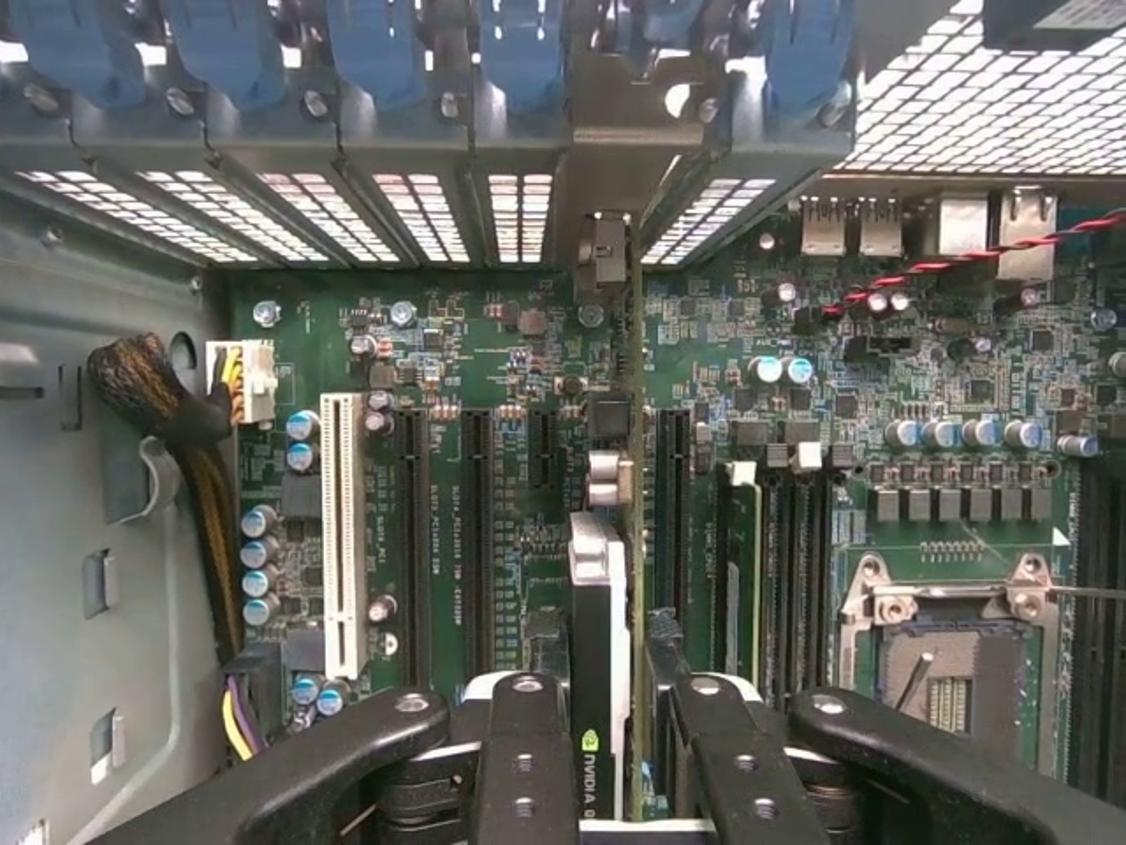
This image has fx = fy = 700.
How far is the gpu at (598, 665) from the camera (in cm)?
13.3
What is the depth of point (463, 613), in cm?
22.0
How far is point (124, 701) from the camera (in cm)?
16.7
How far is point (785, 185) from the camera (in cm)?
12.8
